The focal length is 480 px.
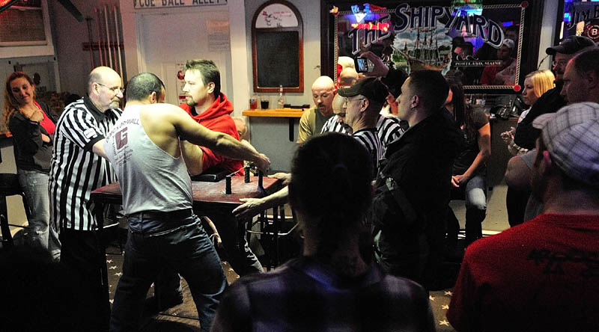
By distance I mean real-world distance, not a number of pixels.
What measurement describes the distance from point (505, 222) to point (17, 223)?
18.7 ft

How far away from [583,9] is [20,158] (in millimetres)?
5686

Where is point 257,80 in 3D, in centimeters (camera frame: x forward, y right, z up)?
(597, -53, 107)

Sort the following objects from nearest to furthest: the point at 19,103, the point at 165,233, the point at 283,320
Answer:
the point at 283,320
the point at 165,233
the point at 19,103

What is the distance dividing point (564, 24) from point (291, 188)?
16.0 ft

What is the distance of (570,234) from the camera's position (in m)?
1.21

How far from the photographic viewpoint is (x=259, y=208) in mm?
2691

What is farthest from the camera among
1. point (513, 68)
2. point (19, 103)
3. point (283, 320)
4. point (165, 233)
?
point (513, 68)

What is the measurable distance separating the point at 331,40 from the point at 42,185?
344 centimetres

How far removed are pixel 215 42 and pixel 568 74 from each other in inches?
177

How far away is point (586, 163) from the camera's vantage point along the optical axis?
1201 millimetres

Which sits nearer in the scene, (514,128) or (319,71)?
(514,128)

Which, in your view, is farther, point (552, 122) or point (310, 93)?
point (310, 93)

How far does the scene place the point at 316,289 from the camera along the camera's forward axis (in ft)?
3.67

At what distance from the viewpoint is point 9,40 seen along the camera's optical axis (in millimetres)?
5609

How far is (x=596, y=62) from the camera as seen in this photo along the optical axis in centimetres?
264

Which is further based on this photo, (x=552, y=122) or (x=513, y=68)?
(x=513, y=68)

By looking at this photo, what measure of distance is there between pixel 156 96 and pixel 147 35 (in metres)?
4.04

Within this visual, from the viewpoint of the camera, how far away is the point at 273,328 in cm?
113

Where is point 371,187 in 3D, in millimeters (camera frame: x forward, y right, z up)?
(1245, 189, -56)

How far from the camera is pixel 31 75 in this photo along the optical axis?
6.13m

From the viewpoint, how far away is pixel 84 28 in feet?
21.4

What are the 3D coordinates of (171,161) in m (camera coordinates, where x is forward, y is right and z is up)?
(2.50, -0.67, 0.03)
